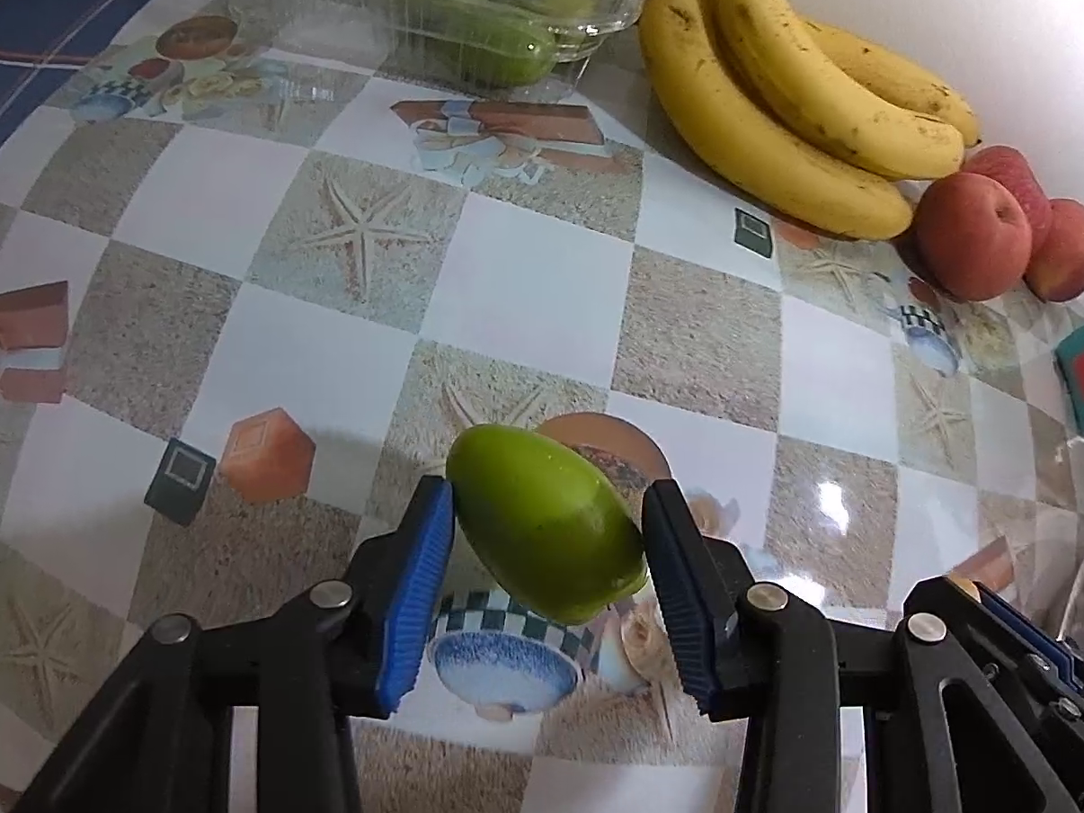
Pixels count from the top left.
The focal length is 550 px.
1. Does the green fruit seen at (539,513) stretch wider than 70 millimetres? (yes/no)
No.
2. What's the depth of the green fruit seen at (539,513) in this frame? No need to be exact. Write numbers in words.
One hundred fourteen millimetres.
